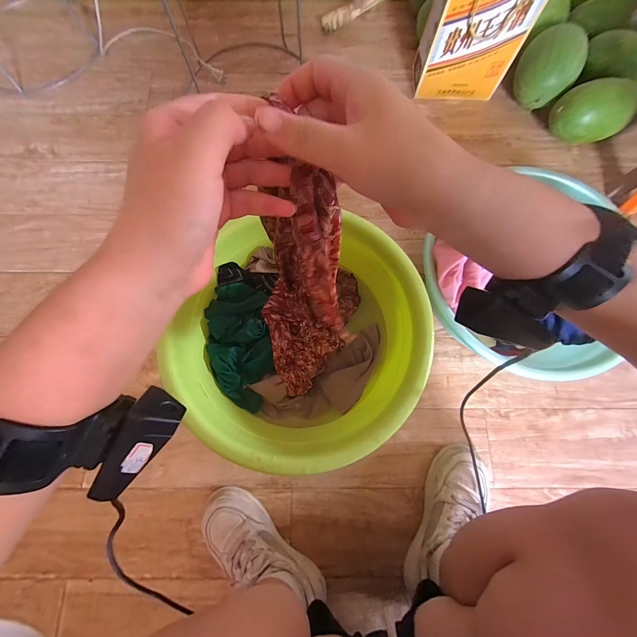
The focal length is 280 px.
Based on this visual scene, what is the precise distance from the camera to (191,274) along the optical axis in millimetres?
156

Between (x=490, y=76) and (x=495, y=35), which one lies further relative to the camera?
(x=490, y=76)

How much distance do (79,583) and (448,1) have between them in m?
1.340

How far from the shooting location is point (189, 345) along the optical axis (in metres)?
0.472

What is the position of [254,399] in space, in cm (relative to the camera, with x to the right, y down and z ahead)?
(-11.9, 15.1, 51.8)

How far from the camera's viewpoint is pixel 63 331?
0.418 feet

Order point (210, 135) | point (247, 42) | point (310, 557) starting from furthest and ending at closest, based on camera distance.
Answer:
point (247, 42) > point (310, 557) > point (210, 135)

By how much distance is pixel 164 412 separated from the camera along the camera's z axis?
178 mm

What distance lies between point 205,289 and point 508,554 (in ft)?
1.672

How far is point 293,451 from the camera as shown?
0.416 metres

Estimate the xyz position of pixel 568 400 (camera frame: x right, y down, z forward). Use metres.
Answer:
(0.531, 0.175, 0.592)

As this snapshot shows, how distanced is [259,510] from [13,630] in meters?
0.426

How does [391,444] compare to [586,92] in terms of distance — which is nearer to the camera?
[391,444]

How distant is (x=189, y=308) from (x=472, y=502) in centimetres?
58.9

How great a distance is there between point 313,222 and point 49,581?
2.611 ft

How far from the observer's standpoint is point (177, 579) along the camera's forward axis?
0.510 metres

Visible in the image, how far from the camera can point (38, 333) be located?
0.126 metres

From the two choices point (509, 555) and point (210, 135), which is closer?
point (210, 135)

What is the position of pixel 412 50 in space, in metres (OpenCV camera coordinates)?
(0.267, -0.766, 0.796)

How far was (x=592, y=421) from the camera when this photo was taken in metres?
0.580

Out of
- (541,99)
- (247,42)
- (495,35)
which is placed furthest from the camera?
(247,42)

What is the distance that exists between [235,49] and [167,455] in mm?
1119

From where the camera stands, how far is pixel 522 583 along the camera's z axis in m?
0.195
